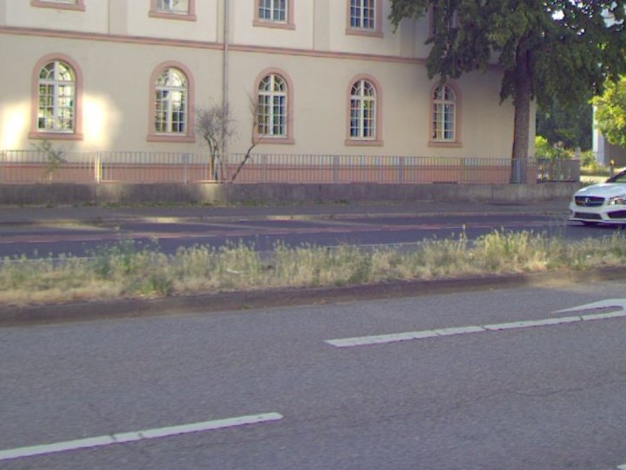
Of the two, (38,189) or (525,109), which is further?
(525,109)

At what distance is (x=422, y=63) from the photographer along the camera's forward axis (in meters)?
29.0

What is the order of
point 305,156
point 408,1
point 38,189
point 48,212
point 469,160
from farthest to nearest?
point 469,160
point 305,156
point 408,1
point 38,189
point 48,212

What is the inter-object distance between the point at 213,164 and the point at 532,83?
12.4 m

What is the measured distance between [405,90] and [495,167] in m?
5.00

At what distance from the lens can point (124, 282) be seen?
25.7ft

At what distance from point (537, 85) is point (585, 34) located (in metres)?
2.69

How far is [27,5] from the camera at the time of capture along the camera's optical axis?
25.2m

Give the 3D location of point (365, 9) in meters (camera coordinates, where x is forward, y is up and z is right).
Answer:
(30.59, 7.83, 1.90)

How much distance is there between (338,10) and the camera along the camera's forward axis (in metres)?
29.9

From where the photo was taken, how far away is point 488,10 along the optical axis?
24.6 meters

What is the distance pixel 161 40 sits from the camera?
27.1m

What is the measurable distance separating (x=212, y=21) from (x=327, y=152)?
5925mm

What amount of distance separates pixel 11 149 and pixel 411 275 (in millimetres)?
19310

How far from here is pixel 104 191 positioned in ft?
73.9

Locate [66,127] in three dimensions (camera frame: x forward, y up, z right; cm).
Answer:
(2602, 311, -740)

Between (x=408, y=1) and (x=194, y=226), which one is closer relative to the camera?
(x=194, y=226)

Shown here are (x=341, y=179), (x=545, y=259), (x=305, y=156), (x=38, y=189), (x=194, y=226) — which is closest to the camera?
(x=545, y=259)

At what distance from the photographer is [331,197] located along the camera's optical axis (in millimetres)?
25281

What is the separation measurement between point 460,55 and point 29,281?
2267 cm

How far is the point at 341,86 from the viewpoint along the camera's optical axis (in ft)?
98.9

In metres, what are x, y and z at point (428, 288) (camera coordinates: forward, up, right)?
(8.96, -0.51, 1.20)
